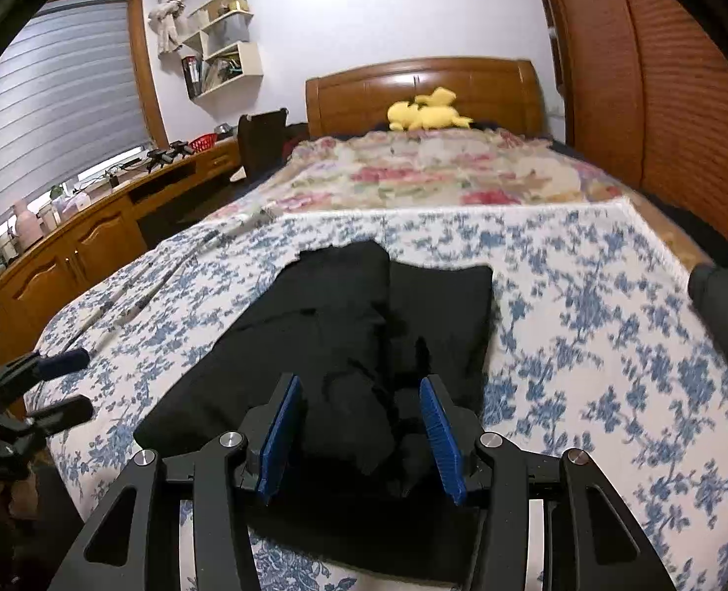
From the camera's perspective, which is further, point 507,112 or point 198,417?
point 507,112

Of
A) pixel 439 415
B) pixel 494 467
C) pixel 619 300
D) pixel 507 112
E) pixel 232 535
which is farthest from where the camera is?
pixel 507 112

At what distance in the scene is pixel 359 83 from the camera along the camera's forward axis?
60.64 inches

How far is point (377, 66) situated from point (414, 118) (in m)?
0.45

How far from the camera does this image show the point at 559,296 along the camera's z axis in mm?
244

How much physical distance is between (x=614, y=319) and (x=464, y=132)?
4.620 feet

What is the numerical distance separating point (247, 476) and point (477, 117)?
1.88m

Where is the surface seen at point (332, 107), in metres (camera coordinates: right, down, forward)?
(-0.195, -1.172, 1.644)

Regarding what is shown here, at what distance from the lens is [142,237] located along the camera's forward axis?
1.20m

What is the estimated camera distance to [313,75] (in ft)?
5.14

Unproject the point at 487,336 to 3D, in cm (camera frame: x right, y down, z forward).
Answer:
(9.1, 3.0, 21.1)

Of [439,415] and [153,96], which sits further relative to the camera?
[153,96]

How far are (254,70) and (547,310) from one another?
218.8 centimetres

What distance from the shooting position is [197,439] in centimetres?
11.3

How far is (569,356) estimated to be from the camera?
18.7 centimetres

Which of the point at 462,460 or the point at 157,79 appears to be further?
the point at 157,79

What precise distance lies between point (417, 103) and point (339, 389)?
181.0cm

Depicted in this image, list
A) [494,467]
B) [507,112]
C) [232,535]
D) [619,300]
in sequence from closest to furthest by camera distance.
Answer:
1. [232,535]
2. [494,467]
3. [619,300]
4. [507,112]

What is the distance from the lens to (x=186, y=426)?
11.5 cm

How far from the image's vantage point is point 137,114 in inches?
59.00

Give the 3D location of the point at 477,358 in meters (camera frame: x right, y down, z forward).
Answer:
(0.076, 0.042, 0.194)

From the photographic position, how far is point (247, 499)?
0.06 m

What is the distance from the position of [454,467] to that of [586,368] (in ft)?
0.56
